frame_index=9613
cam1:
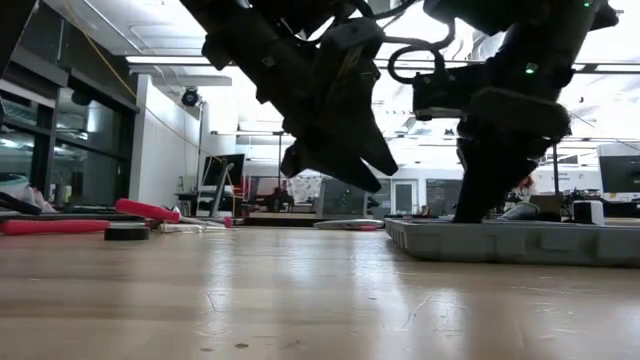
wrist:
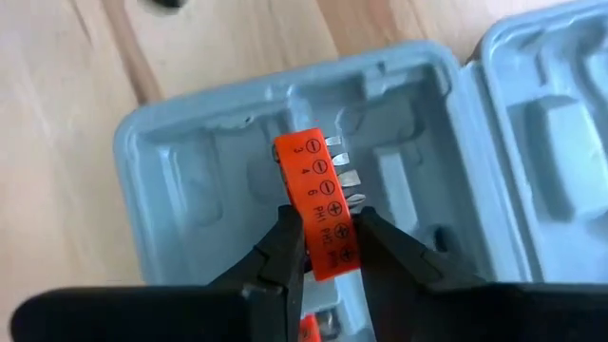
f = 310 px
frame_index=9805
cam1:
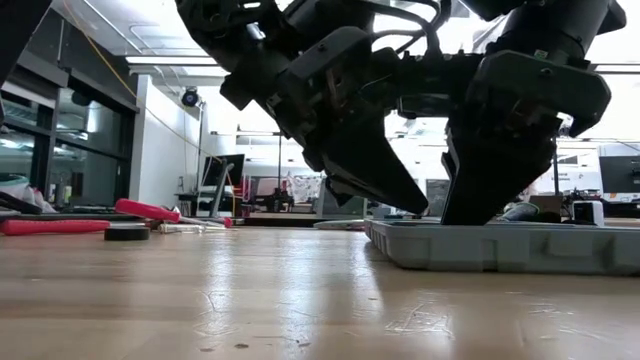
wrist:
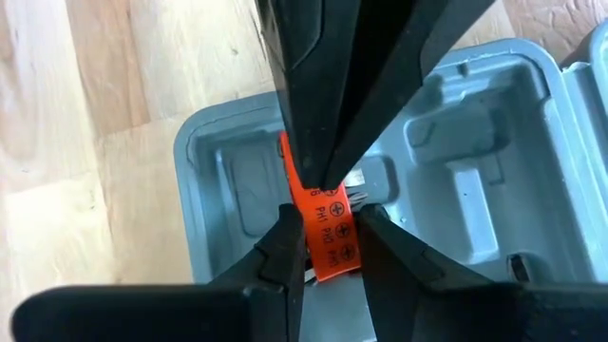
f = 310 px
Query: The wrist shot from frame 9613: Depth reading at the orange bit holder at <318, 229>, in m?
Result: 0.094 meters
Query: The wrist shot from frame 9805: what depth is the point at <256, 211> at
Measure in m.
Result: 0.113 meters
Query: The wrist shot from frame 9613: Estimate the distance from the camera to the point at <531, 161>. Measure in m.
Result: 0.129 meters
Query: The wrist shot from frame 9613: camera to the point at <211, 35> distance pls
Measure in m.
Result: 0.132 meters
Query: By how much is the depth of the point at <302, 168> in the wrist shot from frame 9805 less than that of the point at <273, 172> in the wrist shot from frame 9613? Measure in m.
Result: 0.045 meters
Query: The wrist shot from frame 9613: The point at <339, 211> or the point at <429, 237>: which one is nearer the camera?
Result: The point at <339, 211>
